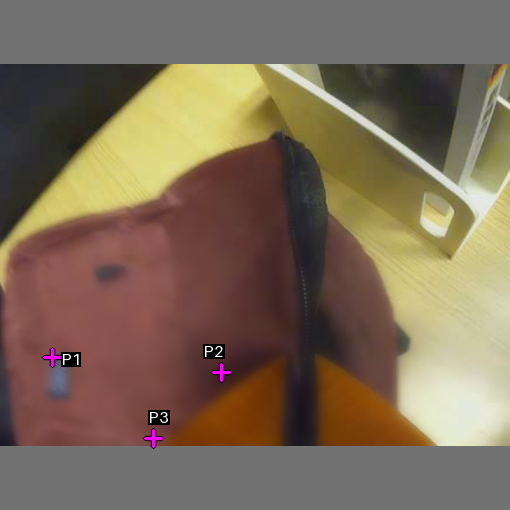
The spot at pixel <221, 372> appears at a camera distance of 28.2 centimetres.
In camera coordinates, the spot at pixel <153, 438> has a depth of 27.3 centimetres.
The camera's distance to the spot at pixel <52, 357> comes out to 31.4 centimetres.
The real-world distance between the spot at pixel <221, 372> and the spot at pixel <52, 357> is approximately 17.3 centimetres.
